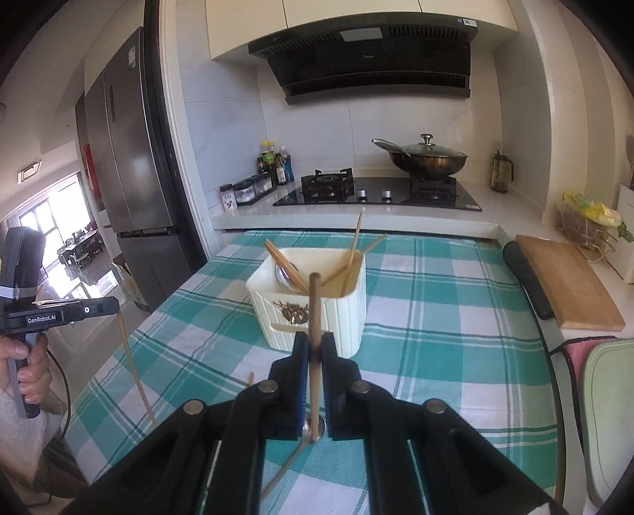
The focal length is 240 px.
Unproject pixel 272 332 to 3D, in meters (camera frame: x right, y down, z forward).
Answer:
(-0.063, 0.090, 0.366)

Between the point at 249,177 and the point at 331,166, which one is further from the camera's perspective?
the point at 331,166

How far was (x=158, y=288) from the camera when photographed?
131.5 cm

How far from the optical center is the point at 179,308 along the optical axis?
523 millimetres

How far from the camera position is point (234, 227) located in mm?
888

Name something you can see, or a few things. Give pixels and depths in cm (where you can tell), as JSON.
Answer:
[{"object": "wire basket", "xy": [582, 221]}, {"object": "metal spoon", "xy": [293, 456], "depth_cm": 23.5}, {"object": "gas hob", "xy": [376, 194], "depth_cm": 84.1}, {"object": "fridge", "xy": [131, 159], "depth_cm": 81.5}, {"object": "lidded wok", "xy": [428, 156], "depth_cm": 67.1}, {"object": "cream utensil box", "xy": [337, 319], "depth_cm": 30.9}]

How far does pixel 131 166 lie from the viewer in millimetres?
840

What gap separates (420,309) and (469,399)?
19.8 centimetres

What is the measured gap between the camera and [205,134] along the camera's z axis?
79.4cm

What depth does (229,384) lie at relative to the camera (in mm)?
339

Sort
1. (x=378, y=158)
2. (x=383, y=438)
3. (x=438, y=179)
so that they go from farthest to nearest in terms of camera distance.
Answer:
(x=378, y=158) → (x=438, y=179) → (x=383, y=438)

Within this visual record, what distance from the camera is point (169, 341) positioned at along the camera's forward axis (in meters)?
0.432

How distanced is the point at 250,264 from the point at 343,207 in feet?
1.143

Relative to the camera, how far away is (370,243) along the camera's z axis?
0.652m

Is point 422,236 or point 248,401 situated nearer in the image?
point 248,401

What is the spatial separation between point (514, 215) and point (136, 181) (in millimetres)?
1566

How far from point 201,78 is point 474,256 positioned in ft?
3.811

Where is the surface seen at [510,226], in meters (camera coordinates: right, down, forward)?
(0.574, -0.139, 0.524)
